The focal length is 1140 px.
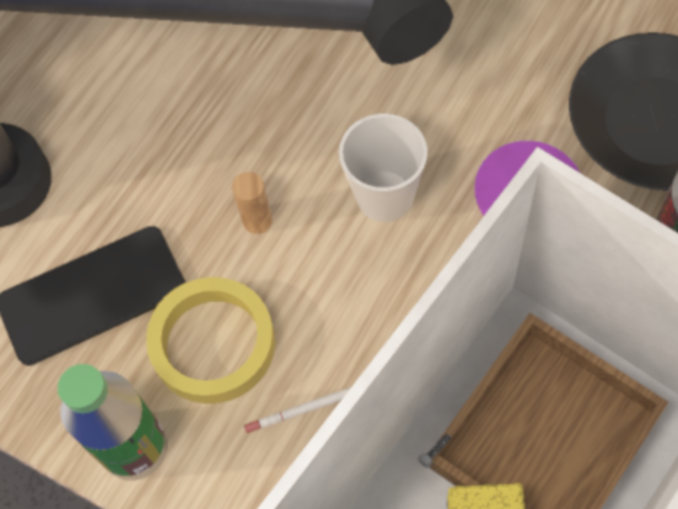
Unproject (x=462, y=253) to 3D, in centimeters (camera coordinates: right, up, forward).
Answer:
(7.9, 0.1, 72.1)

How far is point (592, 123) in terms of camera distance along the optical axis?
99.3 centimetres

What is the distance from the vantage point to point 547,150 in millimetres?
992

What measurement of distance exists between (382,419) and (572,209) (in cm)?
19.5

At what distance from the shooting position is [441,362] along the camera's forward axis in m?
0.855

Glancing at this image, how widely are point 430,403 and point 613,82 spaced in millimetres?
342

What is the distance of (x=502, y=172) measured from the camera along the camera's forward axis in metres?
0.986

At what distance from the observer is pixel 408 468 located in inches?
34.88

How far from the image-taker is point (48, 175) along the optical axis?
99.8cm

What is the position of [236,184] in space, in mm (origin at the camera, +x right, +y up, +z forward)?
(-81, 56, 926)

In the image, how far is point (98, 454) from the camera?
825 millimetres

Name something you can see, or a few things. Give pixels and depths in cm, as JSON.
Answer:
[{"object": "bottle", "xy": [111, 422], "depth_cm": 78.8}, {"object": "cup", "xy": [384, 164], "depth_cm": 98.3}, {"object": "pen", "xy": [296, 410], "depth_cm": 90.6}, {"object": "cylinder", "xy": [252, 203], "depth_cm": 92.7}]

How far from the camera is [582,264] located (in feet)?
2.707
